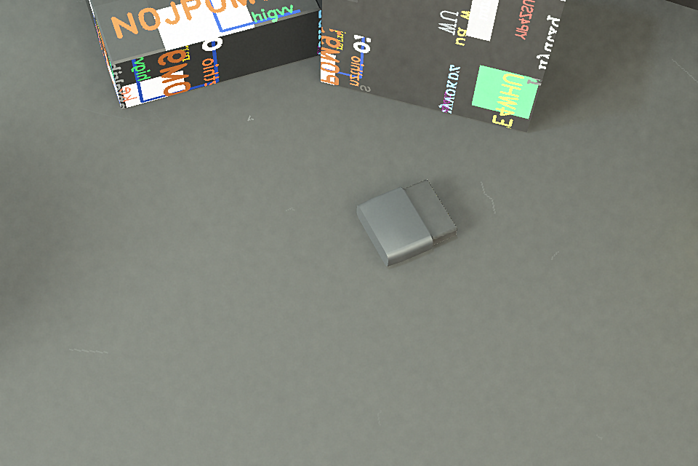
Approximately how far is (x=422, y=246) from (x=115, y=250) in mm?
114

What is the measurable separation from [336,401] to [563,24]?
0.20 meters

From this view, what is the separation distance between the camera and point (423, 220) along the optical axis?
440 millimetres

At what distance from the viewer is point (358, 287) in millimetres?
434

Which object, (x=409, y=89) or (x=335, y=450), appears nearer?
(x=335, y=450)

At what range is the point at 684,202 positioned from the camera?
45.7 centimetres

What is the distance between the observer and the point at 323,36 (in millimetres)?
454

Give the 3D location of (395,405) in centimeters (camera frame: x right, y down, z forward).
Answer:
(1.6, 6.1, 41.2)

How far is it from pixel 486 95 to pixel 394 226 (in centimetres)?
6.6

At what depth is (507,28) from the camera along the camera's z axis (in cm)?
42.1

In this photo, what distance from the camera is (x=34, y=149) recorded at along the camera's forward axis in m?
0.46

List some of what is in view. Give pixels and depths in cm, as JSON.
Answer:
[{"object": "plug", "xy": [406, 222], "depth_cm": 43.8}]

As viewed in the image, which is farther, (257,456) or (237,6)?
(237,6)

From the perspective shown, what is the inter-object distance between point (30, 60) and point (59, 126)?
0.117ft

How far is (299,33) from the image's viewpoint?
18.45 inches

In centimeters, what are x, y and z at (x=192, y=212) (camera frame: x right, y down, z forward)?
(-6.0, -0.8, 44.8)

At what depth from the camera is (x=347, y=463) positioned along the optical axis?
40.1 cm
